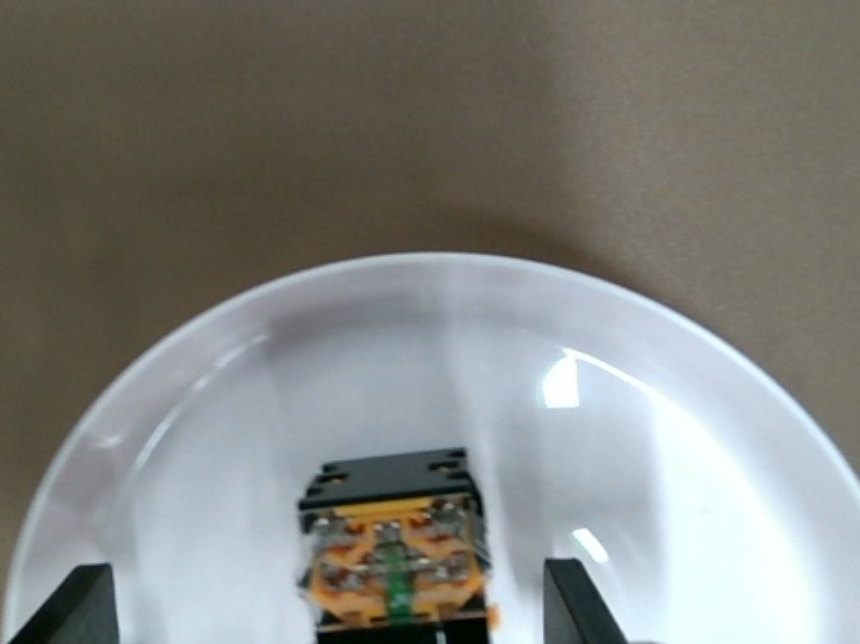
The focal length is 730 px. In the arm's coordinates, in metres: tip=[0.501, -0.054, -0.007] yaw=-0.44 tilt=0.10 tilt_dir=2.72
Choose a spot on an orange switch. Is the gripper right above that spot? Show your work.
Orange switch: pixel (396, 577)
Spot straight below the gripper: (329, 573)
Error right in the image: about 0.018 m
Error up in the image: about 0.014 m
Image right, in the arm's axes = (cos(yaw), sin(yaw)) = (cos(-0.44), sin(-0.44)) = (0.905, -0.426)
Image up, in the arm's axes = (-sin(yaw), cos(yaw)) = (0.426, 0.905)
Move = error right * image right + error up * image up = 0.018 * (0.905, -0.426) + 0.014 * (0.426, 0.905) = (0.022, 0.005) m
Goal = tip + move = (0.501, -0.054) + (0.022, 0.005) = (0.523, -0.049) m
Distance to move = sqrt(0.022^2 + 0.005^2) = 0.023 m
Lined up (within 0.02 m)? 0.023 >= 0.02, so no
